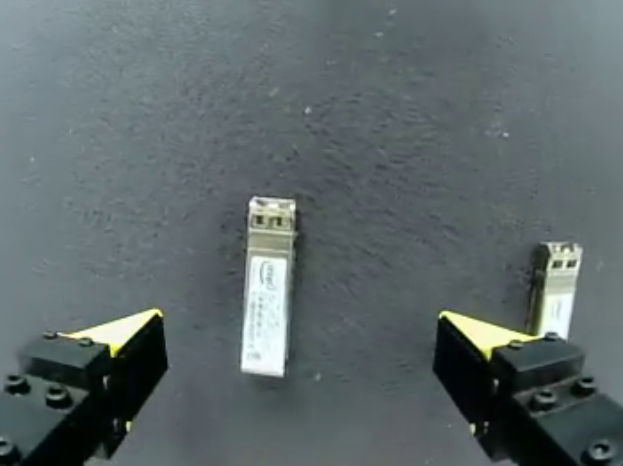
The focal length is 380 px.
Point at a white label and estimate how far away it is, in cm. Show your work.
Location: (267, 306)
Opposite edges: (244, 314), (287, 317)
Size in pixels = sqrt((287 - 244)^2 + (317 - 314)^2) = 43 px
Physical size: about 1.3 cm
Distance from the camera = focal length * physical size / size in pixels = 380 * 1.3 / 43 = 11.5 cm
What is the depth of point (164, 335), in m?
0.114
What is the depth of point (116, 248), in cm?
12.1
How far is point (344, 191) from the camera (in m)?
0.116
